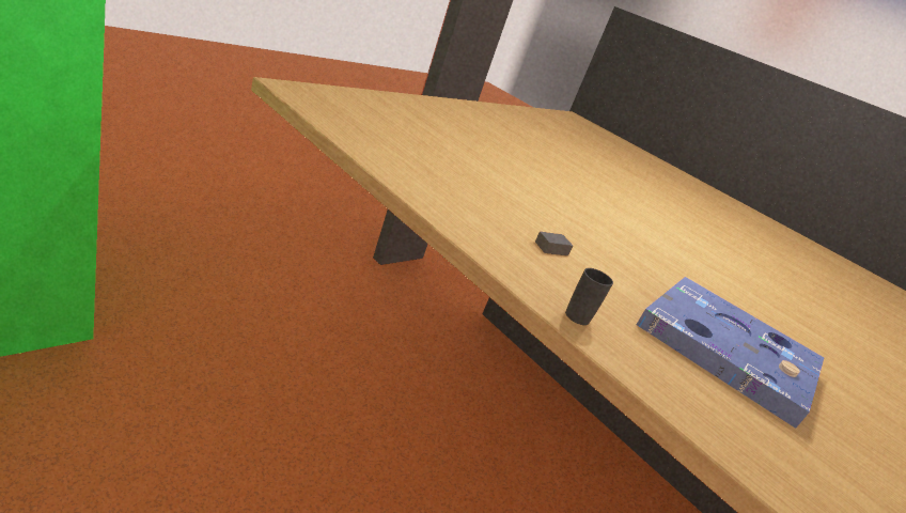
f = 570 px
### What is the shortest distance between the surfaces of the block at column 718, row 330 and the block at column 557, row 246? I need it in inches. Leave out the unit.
5.9

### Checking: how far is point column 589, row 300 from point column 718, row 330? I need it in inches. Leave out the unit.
8.3

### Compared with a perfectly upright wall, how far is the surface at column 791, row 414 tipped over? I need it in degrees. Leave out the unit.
0

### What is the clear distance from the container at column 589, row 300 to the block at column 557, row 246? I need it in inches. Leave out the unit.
5.6

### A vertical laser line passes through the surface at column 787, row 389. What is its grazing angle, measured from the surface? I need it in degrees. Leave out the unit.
90

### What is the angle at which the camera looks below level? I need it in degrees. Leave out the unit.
27

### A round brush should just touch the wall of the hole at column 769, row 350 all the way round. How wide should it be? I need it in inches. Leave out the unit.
1.1

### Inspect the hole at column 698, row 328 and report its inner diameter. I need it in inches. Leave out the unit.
1.5

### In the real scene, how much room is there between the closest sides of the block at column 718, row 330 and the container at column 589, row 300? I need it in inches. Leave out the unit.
3.0

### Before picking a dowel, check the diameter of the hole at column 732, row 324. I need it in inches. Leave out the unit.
2.1

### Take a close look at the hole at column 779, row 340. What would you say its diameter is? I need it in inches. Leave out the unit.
1.4

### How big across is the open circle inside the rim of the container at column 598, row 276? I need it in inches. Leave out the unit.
1.4

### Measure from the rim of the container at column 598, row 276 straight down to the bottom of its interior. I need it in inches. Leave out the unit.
2.3

